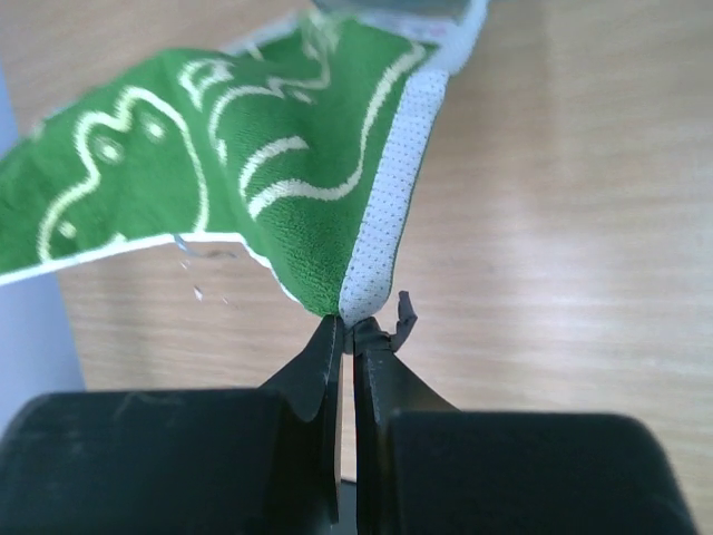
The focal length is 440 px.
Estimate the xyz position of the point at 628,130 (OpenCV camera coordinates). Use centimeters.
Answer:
(18.7, -9.4, 29.8)

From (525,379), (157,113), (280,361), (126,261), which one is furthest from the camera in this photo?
(126,261)

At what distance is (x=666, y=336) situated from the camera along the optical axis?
31.6cm

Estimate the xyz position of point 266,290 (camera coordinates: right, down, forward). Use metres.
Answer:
(-0.104, 0.027, 0.497)

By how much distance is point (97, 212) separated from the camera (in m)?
0.351

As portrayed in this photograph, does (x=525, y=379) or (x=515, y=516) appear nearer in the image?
(x=515, y=516)

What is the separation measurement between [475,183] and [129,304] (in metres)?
0.528

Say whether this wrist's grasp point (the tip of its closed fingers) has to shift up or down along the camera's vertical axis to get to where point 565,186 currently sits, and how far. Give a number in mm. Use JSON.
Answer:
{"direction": "up", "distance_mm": 78}

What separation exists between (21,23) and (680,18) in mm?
775

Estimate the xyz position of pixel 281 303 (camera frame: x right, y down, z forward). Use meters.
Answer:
(-0.086, 0.041, 0.491)

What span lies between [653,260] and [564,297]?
0.066 metres

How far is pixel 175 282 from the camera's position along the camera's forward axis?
573mm

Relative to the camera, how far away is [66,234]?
36.4 centimetres

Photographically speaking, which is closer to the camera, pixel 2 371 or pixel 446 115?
pixel 446 115

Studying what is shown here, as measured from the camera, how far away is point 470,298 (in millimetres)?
382

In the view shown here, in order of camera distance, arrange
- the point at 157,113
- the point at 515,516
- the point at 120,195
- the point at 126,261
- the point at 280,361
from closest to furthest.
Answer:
the point at 515,516, the point at 157,113, the point at 120,195, the point at 280,361, the point at 126,261

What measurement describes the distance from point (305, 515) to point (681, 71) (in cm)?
34.5

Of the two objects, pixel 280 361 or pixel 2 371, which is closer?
pixel 280 361

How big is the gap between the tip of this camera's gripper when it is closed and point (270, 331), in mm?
378

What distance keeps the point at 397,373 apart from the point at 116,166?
0.331 meters

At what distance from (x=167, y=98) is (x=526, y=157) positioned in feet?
0.881

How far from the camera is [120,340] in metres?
0.671

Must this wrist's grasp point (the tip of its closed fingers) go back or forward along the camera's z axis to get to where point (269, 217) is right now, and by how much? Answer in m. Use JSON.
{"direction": "forward", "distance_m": 0.037}

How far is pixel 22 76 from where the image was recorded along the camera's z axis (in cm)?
63.6

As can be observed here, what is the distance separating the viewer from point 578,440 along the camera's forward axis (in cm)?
3.2

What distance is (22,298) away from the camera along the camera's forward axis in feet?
2.385

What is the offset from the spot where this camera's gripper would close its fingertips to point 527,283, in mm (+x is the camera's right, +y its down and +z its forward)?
(141, -4, 206)
